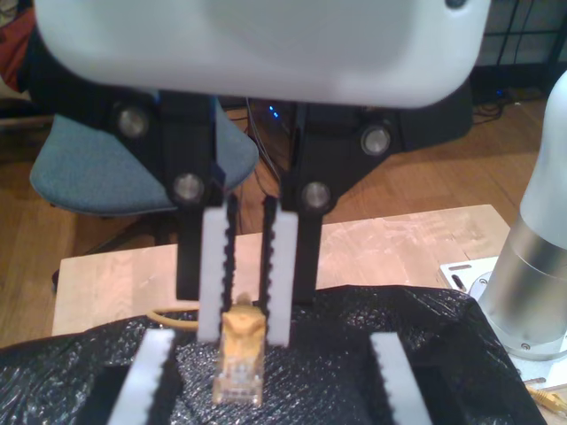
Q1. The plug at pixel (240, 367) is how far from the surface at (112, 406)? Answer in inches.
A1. 1.2

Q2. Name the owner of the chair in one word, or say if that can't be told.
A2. Unknown

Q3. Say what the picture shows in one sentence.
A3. A robotic gripper is positioned at a yellow cable with a clear connector, above a wooden table partly covered in black plastic.

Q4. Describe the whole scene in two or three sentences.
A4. A black robotic gripper with pale-edged fingers reaches down from a white housing toward a yellow cable end with a clear connector. Below it, shiny black plastic covers part of a light wooden table, and a white and silver robot part stands on the right. A blue-grey chair and a wooden floor are visible in the background.

